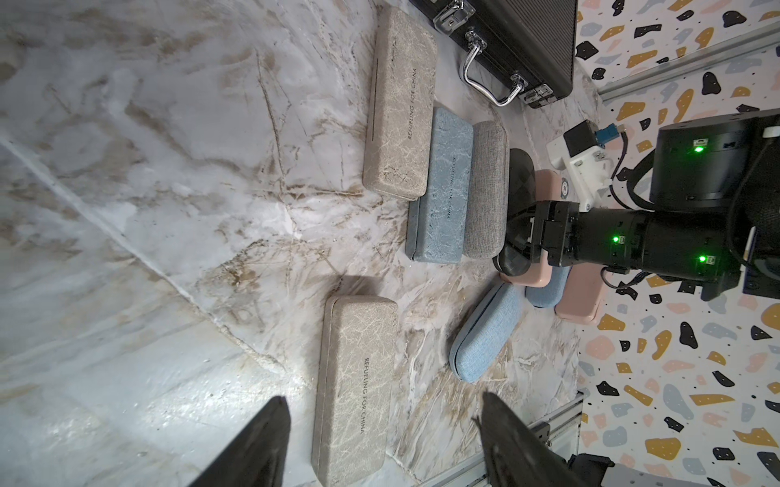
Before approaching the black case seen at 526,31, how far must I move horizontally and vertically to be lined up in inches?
Right by 7 inches, then up by 6 inches.

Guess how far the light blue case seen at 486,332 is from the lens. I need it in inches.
14 inches.

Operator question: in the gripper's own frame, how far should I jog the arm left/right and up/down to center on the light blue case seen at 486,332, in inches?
Right by 5 inches, then down by 6 inches.

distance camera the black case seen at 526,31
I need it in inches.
13 inches.

